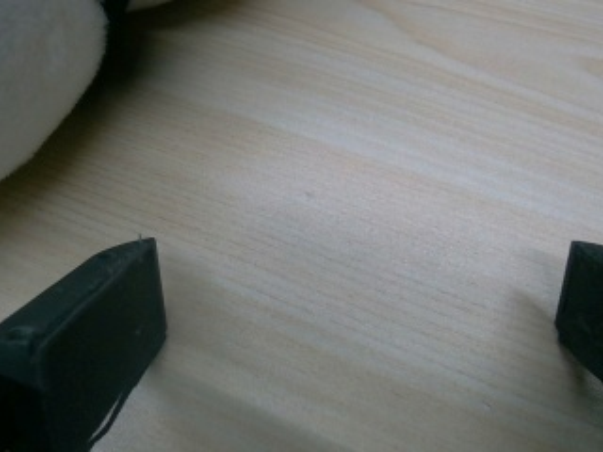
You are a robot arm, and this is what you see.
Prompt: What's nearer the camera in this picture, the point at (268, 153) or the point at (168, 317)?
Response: point at (168, 317)

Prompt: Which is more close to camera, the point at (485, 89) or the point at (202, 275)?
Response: point at (202, 275)

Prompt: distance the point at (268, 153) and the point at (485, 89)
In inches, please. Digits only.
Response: 2.9

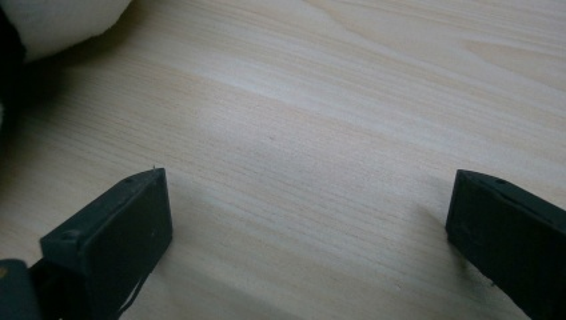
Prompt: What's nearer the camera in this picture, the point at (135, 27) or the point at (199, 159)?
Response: point at (199, 159)

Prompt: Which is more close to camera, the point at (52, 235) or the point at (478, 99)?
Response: point at (52, 235)

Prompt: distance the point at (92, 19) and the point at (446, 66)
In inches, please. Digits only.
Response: 6.1

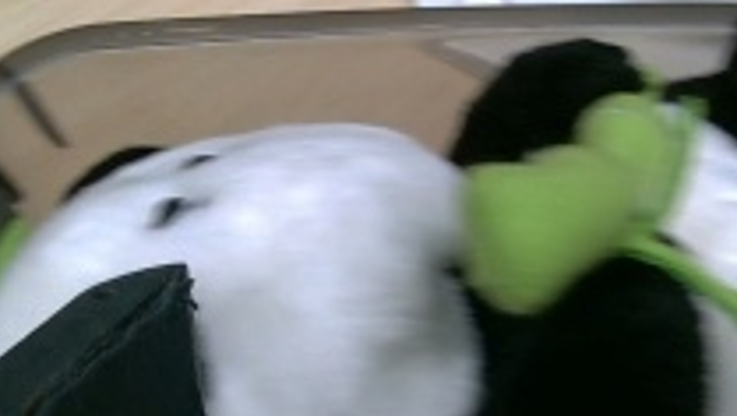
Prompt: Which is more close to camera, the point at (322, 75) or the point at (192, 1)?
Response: point at (322, 75)

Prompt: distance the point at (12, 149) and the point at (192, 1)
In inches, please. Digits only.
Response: 8.4

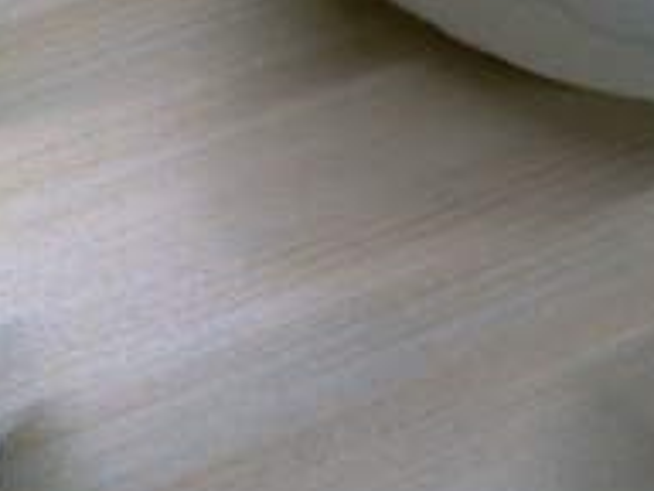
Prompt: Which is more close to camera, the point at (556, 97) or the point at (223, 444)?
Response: point at (223, 444)

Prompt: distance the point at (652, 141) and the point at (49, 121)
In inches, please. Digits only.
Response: 3.9

